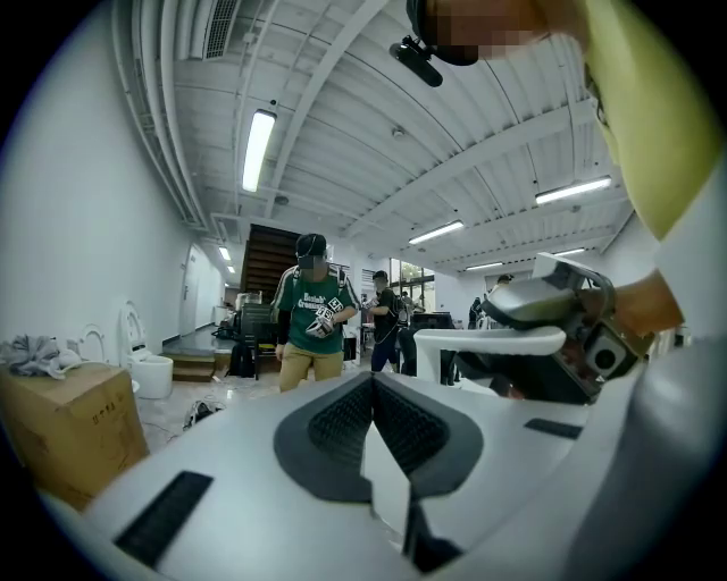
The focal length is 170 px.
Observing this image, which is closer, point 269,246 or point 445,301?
point 269,246

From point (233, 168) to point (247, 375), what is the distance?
293.3 cm

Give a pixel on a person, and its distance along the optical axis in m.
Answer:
(309, 312), 1.113 m

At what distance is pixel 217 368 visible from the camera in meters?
1.988

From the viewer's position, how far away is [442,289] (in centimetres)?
484.6

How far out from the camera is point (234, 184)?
186.4cm

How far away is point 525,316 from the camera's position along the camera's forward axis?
79 mm

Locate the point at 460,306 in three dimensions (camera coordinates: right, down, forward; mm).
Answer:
(2756, 525, 4641)

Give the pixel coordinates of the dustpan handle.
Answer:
[487, 340]

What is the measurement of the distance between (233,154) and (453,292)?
562.5 centimetres

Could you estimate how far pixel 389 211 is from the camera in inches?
104.98

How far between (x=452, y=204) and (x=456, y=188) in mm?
415

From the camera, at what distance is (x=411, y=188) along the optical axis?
218.1 cm

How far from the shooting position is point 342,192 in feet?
7.963

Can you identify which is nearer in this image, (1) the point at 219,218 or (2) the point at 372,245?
(1) the point at 219,218

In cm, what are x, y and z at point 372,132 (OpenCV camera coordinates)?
(5.8, -162.6, 140.4)

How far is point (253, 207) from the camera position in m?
2.581

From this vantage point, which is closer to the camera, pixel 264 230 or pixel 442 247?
pixel 264 230

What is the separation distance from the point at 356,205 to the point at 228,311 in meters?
5.779
